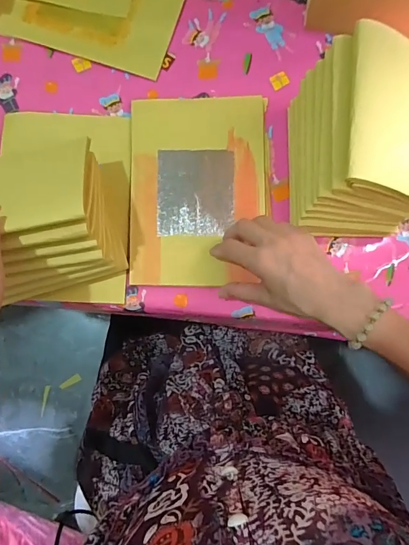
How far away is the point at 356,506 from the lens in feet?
0.727

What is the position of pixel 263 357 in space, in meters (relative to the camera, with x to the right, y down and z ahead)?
(0.088, 0.129, 0.569)

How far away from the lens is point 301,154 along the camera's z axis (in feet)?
1.447

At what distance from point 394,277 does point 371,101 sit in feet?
0.648

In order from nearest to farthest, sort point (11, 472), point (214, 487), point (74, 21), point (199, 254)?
point (214, 487) < point (199, 254) < point (74, 21) < point (11, 472)

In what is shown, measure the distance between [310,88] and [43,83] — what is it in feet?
1.060

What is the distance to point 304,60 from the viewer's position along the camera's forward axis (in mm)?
506

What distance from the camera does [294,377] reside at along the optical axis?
50.9cm

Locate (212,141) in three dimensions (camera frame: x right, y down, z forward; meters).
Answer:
(0.009, -0.158, 0.475)

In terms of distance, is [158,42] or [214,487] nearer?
[214,487]

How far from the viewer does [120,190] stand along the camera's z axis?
46.2cm

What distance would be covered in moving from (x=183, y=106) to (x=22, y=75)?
0.207 meters

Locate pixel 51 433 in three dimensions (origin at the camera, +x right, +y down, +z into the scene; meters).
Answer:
(-0.474, 0.498, 1.117)

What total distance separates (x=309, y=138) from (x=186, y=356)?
34.3 cm

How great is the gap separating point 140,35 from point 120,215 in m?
0.235

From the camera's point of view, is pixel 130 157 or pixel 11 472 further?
pixel 11 472

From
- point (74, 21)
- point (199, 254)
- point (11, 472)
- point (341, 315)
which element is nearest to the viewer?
point (341, 315)

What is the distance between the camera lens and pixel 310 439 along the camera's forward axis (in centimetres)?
34.3

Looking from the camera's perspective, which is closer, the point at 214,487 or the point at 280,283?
the point at 214,487

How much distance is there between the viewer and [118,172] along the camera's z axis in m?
0.466

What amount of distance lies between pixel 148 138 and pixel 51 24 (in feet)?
0.655

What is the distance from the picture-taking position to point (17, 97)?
0.474 meters

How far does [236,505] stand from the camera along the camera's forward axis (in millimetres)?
244
